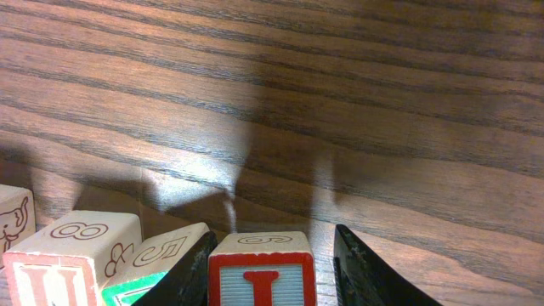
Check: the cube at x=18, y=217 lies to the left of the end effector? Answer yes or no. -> Yes
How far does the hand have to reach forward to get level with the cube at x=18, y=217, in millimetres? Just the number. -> 16
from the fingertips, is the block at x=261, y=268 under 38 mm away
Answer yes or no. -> Yes
